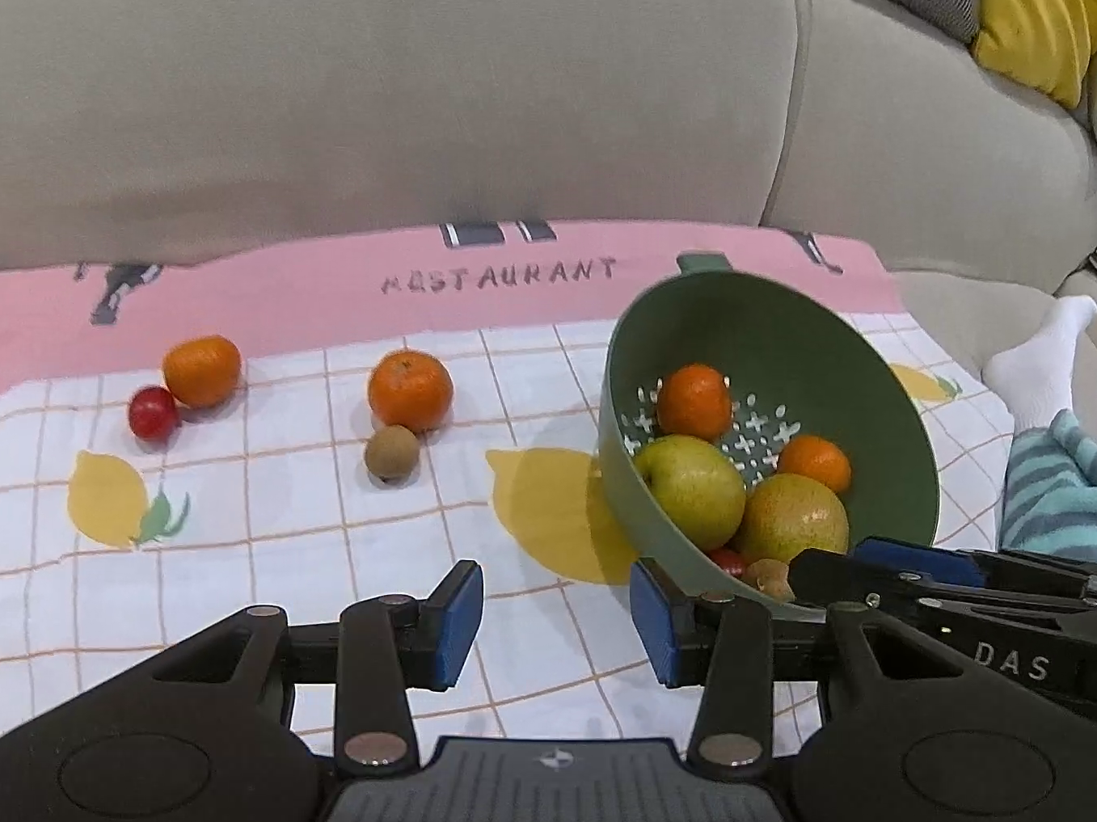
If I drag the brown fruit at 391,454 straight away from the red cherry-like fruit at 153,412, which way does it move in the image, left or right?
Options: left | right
right
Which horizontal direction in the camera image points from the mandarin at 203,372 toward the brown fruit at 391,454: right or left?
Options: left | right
right
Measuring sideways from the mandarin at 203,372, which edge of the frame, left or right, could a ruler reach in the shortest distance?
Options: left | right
left
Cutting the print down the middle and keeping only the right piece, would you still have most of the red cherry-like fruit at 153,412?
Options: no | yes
no
